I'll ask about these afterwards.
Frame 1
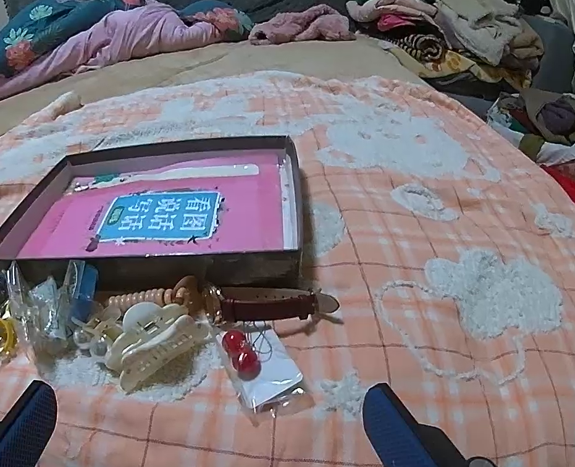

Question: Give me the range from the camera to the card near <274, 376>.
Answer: 22.9 centimeters.

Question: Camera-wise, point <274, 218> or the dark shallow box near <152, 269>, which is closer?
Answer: The dark shallow box near <152, 269>.

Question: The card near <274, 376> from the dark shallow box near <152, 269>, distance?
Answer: 12.8 centimeters.

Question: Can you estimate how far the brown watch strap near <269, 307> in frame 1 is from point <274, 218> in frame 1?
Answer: 13.4 centimeters.

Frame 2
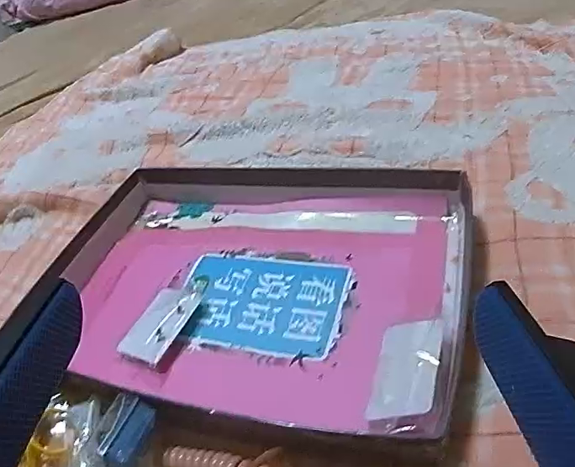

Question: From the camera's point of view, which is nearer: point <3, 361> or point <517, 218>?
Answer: Point <3, 361>.

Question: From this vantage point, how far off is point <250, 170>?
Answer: 44.8 centimeters.

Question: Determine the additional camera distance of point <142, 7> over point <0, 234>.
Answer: 84.3 centimeters.

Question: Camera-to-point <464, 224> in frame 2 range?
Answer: 35.8 centimeters.

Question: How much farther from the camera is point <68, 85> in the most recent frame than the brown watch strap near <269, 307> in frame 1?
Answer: 61.5 centimeters.

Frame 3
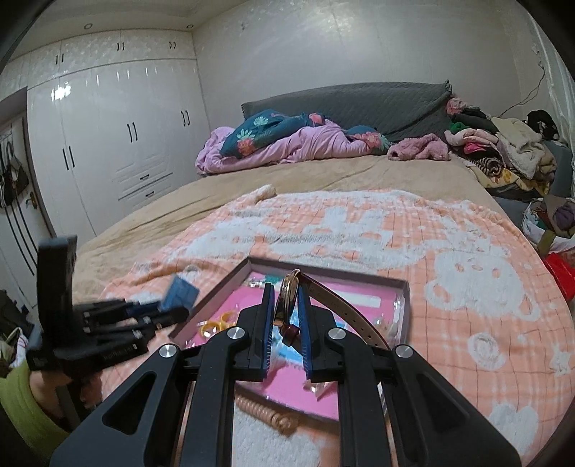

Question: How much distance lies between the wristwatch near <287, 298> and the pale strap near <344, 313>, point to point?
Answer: 3.9 centimeters.

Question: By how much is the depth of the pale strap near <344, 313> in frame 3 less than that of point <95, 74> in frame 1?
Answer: 112.7 centimeters.

